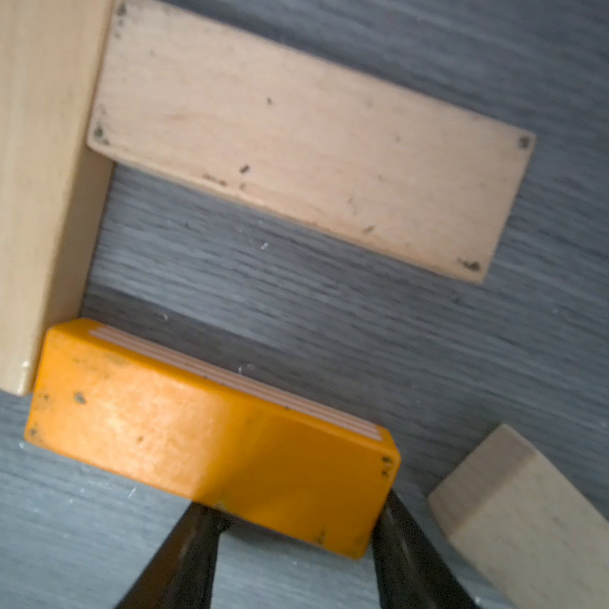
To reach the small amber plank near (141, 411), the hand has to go left.
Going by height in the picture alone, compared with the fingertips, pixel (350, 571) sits lower.
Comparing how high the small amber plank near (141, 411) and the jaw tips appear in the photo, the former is higher.
